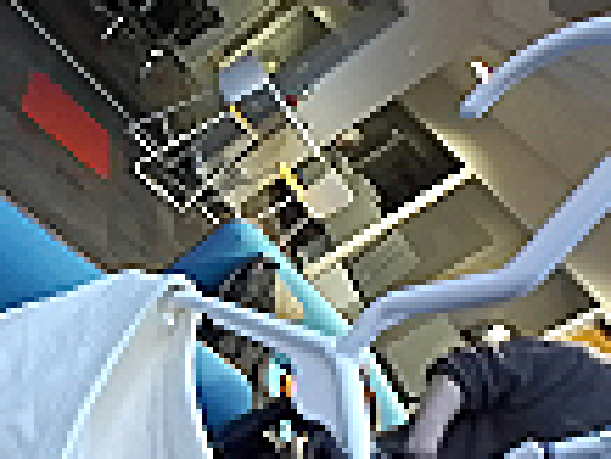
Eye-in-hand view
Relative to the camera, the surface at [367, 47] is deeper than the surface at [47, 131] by 4.0 ft.
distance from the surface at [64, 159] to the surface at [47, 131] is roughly 0.6 ft
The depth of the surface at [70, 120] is 8.7 ft.
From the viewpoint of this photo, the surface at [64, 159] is 7.7 ft away.
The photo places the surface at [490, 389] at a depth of 3.3 ft.
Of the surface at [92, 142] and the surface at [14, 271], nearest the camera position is the surface at [14, 271].
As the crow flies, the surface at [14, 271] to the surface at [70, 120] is 7.6 ft.
